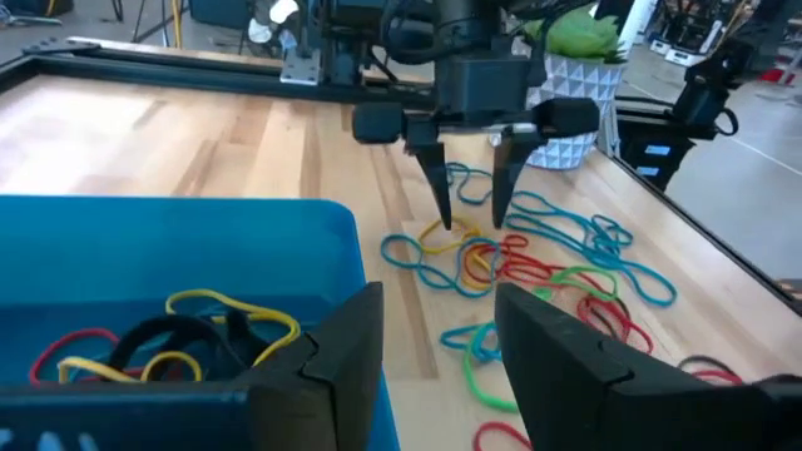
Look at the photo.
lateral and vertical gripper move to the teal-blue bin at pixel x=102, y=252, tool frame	left: 17.6 centimeters, then down: 3.2 centimeters
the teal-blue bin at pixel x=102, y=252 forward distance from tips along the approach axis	10.5 centimeters
